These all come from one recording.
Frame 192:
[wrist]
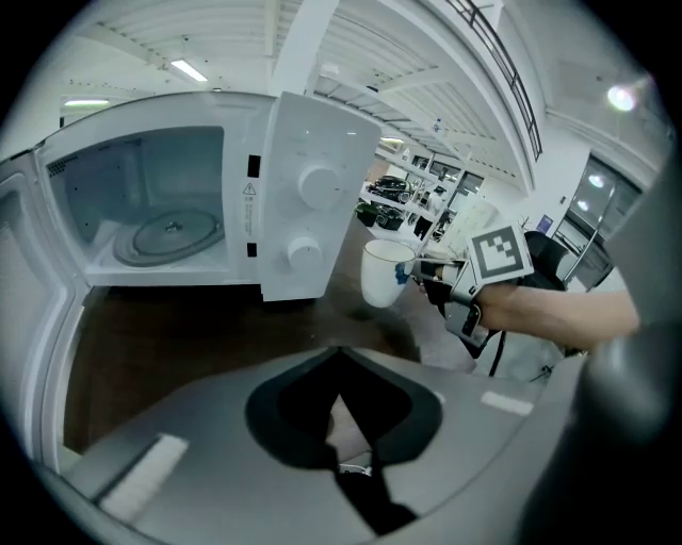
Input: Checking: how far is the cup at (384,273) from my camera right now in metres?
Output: 0.24
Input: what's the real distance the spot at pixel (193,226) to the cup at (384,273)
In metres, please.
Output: 0.36
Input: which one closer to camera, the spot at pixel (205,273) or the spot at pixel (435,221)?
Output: spot at pixel (205,273)
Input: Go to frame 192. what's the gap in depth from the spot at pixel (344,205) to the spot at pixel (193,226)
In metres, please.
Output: 0.08
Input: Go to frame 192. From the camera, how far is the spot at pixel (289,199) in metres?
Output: 0.14
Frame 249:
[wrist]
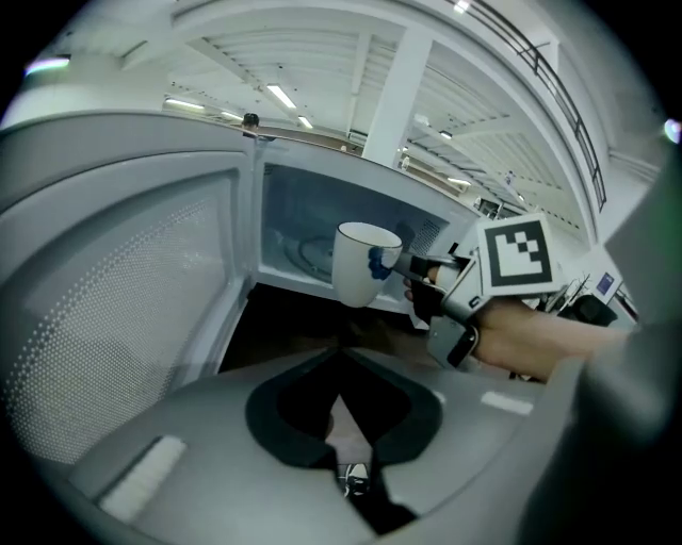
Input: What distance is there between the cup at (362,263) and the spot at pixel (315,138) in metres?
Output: 6.53
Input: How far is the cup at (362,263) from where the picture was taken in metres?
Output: 0.18
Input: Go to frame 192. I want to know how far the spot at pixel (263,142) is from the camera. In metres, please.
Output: 0.11
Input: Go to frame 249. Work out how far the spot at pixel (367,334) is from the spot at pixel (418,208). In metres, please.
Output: 0.22
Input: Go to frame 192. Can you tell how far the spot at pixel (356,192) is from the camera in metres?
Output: 0.15
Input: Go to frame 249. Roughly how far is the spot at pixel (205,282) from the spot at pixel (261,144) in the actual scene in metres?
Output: 0.17
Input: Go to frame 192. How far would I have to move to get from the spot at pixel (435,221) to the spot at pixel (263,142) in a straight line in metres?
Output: 2.34
